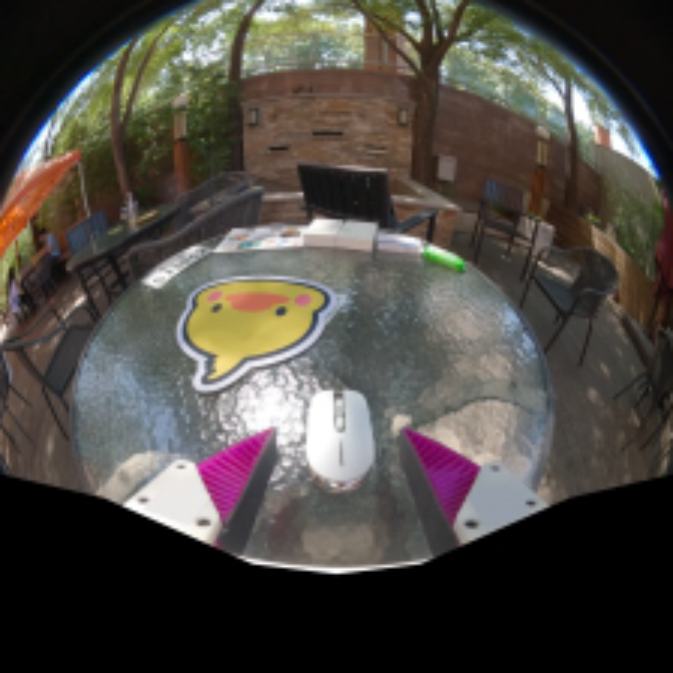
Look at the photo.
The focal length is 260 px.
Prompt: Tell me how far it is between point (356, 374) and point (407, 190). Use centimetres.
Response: 349.9 cm

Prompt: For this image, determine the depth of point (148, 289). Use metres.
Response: 0.424 m

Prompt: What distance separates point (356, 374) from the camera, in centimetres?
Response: 29.0 cm

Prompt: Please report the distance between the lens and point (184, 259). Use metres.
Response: 0.513 m

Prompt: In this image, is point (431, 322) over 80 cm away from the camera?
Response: No

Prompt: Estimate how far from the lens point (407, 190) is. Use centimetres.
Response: 303.3 cm

